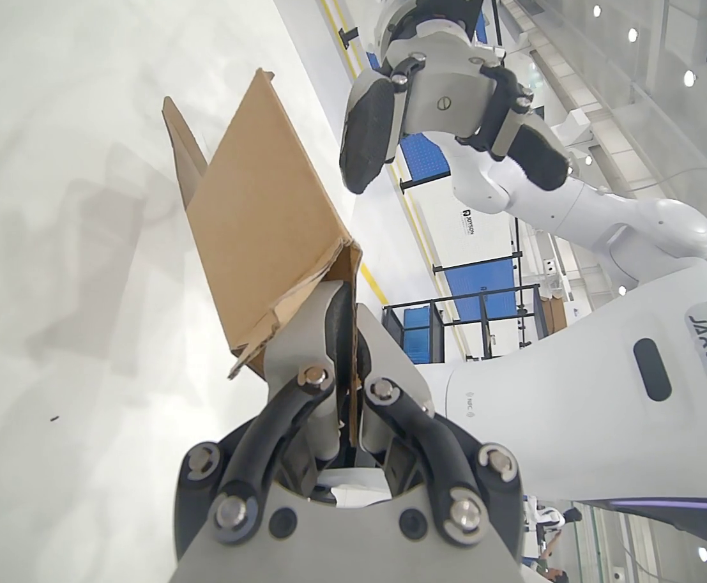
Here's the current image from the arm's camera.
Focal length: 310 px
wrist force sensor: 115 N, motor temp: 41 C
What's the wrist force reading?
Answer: 115 N
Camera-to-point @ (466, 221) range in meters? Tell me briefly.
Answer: The point @ (466, 221) lies at roughly 3.66 meters from the camera.
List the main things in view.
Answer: Cardboard box, two grippers, white robot arm, blue panels, black frames, ceiling lights
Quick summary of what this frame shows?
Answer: A wrist camera view of a gripper holding an open cardboard box by its edge over a pale surface, with a second gripper and white robot body parts nearby.
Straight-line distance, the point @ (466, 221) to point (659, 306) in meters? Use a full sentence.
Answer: The direct distance between the point @ (466, 221) and point (659, 306) works out to 3.58 meters.
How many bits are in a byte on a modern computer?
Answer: 8 bits
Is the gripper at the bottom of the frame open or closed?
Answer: Closed on the cardboard
